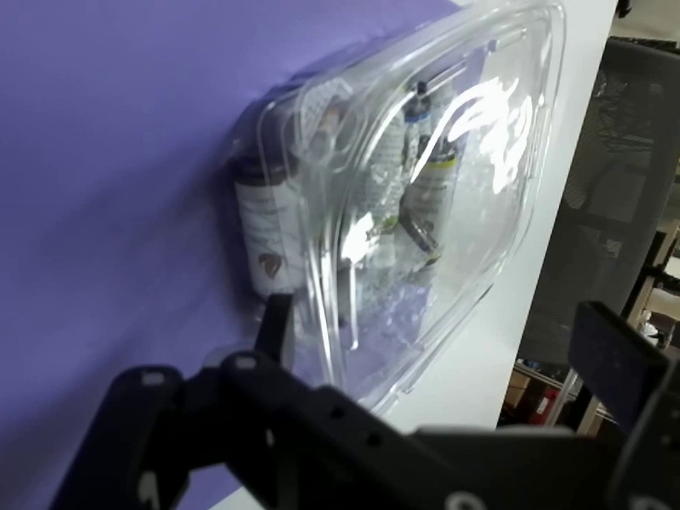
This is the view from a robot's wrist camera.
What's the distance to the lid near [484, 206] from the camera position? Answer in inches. Approx. 10.7 in.
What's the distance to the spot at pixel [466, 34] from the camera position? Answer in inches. Approx. 7.1 in.
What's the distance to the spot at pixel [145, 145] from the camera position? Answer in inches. Approx. 6.4 in.
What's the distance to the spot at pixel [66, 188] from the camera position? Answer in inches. Approx. 5.8 in.
